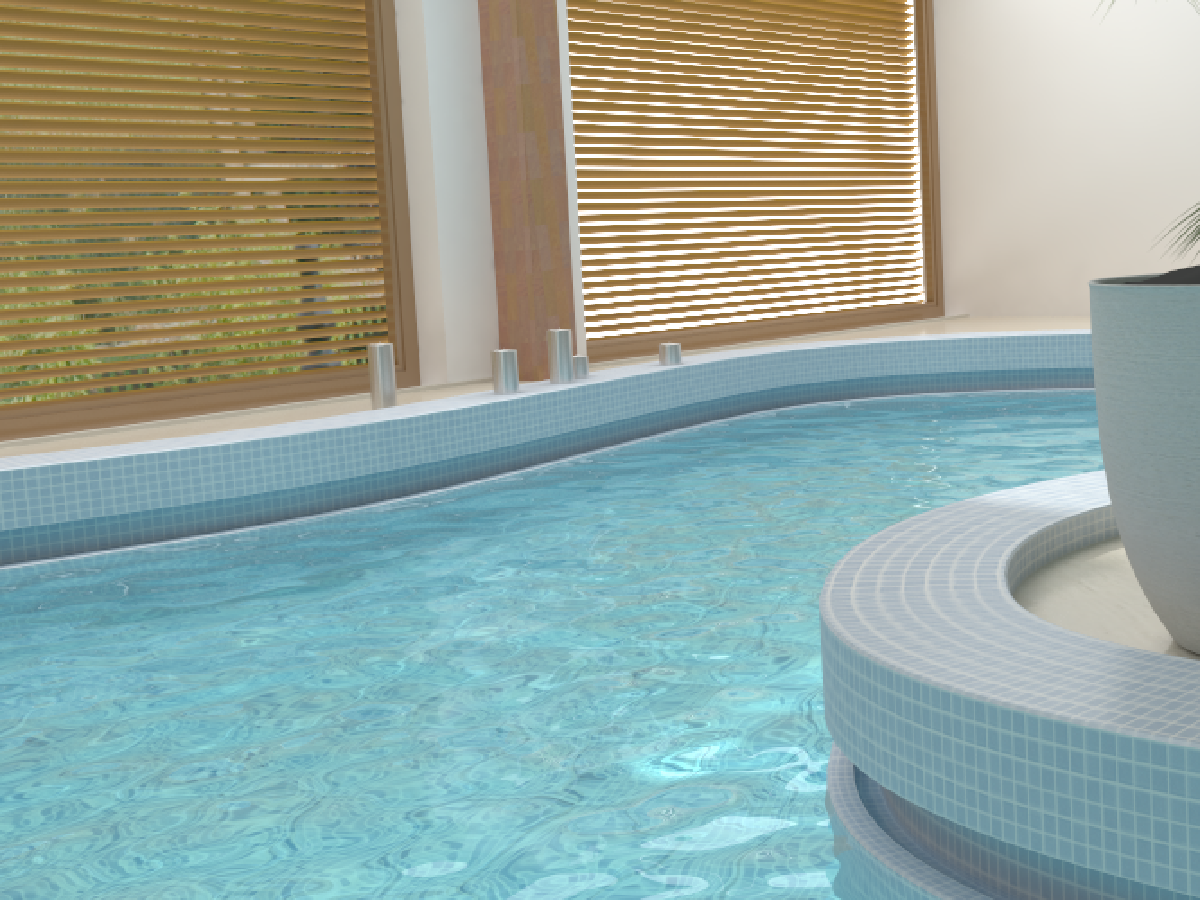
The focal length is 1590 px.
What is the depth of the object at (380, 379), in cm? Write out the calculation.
Endpoints: (380, 342), (384, 407)
Actual size ≈ 29.6 cm
Size in the image = √((384 - 380)² + (407 - 342)²) = 65 px
Distance from the camera = focal length · actual size / size in the image = 1590 · 29.6 / 65 = 724.1 cm
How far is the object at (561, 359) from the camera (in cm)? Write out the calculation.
Endpoints: (558, 328), (562, 383)
Actual size ≈ 26.5 cm
Size in the image = √((562 - 558)² + (383 - 328)²) = 55 px
Distance from the camera = focal length · actual size / size in the image = 1590 · 26.5 / 55 = 766.1 cm
